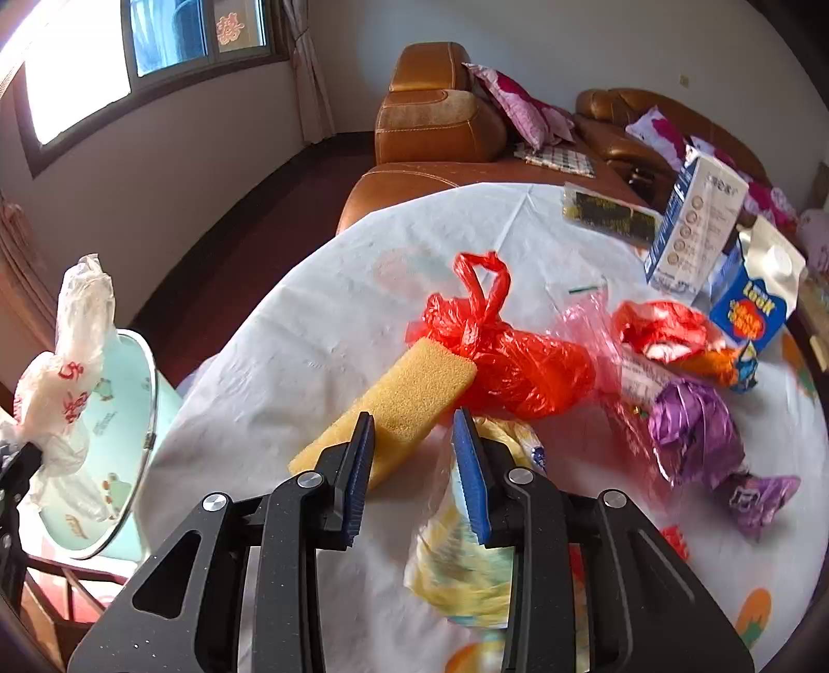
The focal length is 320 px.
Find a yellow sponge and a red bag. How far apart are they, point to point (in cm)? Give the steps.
Yellow sponge: at (399, 404), depth ≈ 12.5 cm
Red bag: at (513, 363), depth ≈ 12.8 cm
Difference in the image plane ≈ 5.0 cm
Depth difference = 12.8 - 12.5 = 0.3 cm
Straight-line distance = sqrt(difference in the image plane^2 + depth difference^2) = sqrt(5.0^2 + 0.3^2) = 5.0 cm
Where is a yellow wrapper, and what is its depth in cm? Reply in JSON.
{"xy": [467, 559], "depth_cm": 8.7}
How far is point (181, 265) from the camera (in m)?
1.166
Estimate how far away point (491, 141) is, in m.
0.950
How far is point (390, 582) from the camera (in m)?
0.107
